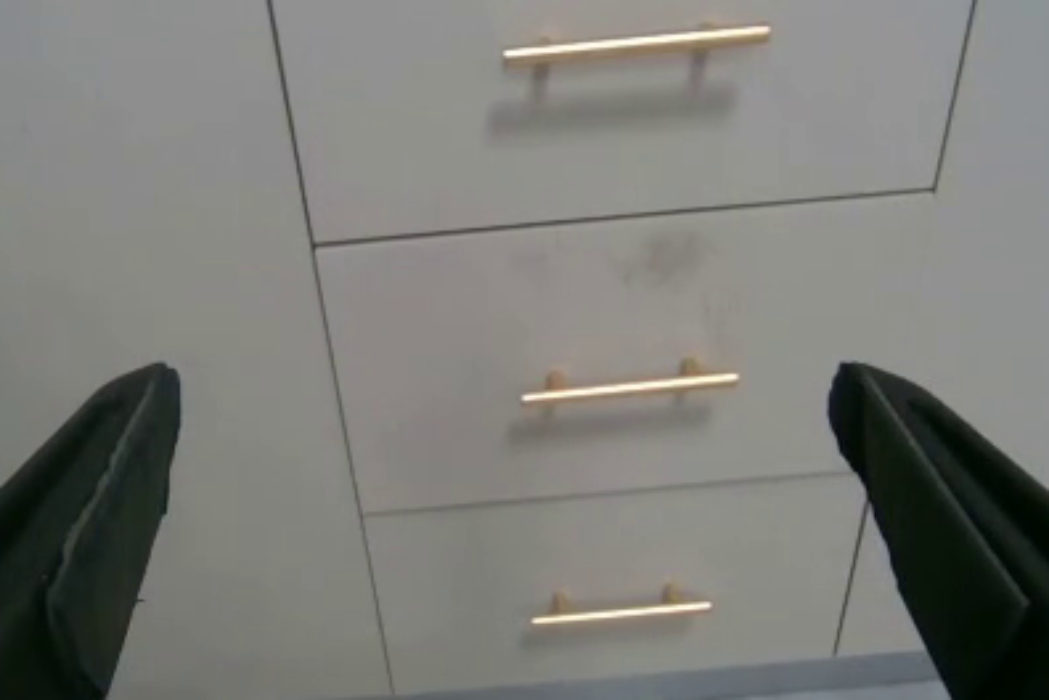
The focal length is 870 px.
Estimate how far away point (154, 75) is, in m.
0.51
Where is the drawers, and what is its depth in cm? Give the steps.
Position in the image: (626, 327)
Edges: (346, 381), (916, 331)
Size in the image = √((916 − 346)² + (381 − 331)²) = 572 px
Actual size ≈ 41.6 cm
Depth = focal length × actual size ÷ size in the image = 870 × 41.6 ÷ 572 = 63.3 cm
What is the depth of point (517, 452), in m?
0.67
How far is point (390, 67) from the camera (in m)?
0.51
